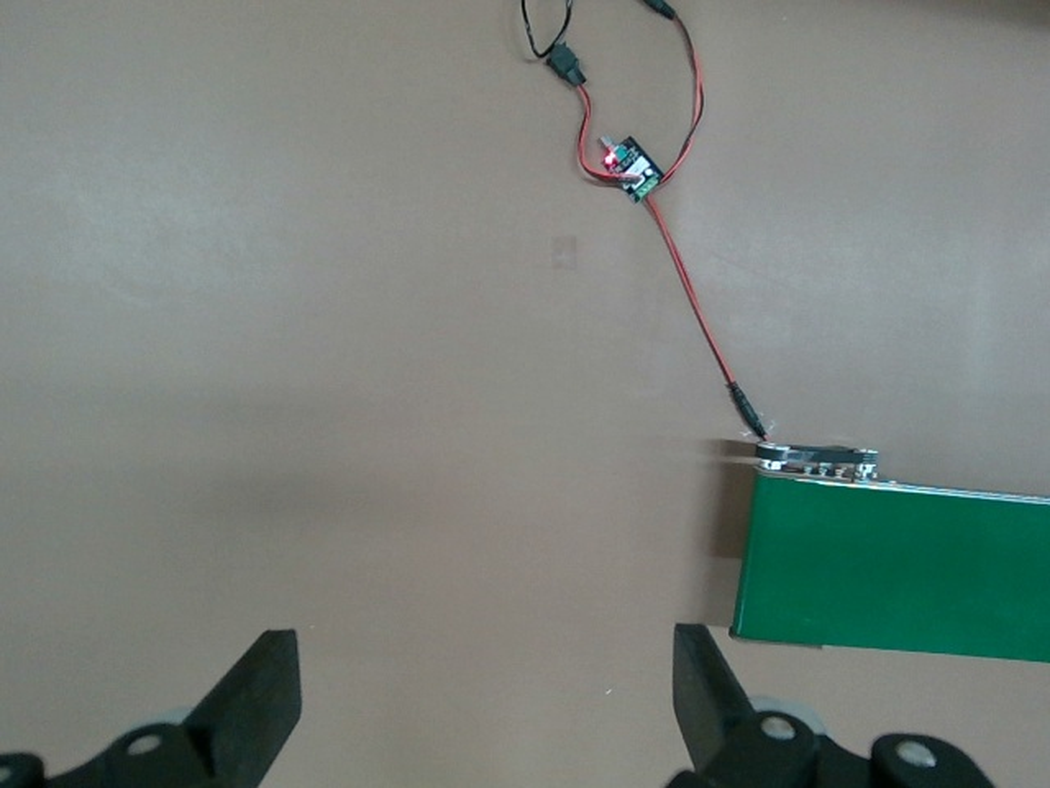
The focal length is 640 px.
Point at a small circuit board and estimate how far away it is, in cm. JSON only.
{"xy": [625, 160], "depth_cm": 57.0}
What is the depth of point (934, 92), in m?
0.577
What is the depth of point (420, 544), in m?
0.618
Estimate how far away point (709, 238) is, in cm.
58.9
